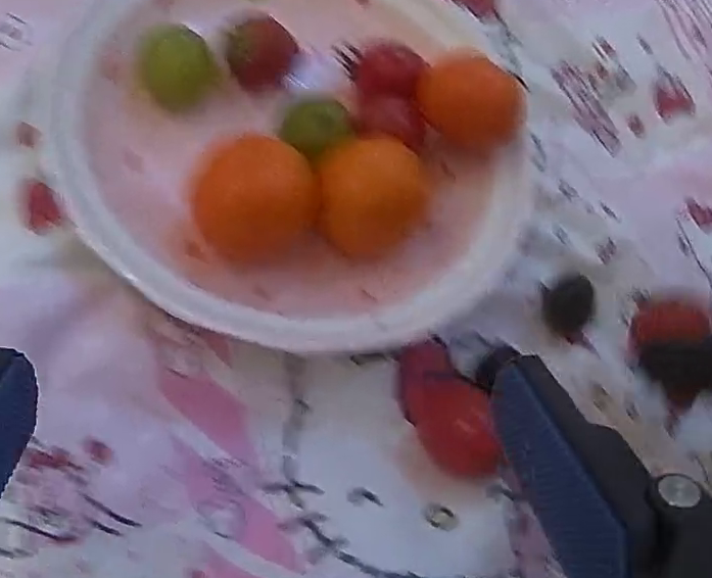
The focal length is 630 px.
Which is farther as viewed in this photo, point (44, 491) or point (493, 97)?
point (493, 97)

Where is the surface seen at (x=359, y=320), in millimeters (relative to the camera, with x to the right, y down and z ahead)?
(1, 10, 209)

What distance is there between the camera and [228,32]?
0.776 feet

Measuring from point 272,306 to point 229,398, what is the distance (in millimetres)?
35

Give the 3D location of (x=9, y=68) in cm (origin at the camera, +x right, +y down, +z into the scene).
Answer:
(-13.4, -8.3, 20.7)

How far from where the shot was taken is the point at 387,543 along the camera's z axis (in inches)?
7.30

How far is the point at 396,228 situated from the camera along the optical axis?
0.219 metres

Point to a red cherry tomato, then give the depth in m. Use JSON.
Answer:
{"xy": [454, 428], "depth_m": 0.199}

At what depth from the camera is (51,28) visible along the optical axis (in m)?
0.216

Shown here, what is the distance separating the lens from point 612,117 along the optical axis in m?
0.302

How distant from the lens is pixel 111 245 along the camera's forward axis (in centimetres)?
18.6

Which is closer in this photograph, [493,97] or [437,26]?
[493,97]

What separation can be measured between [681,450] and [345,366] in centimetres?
14.8

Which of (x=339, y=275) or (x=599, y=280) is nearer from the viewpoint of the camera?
(x=339, y=275)

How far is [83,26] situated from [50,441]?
157 millimetres

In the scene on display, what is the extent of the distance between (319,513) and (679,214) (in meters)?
0.218

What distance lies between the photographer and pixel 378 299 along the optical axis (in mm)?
225

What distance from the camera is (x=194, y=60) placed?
22.5cm
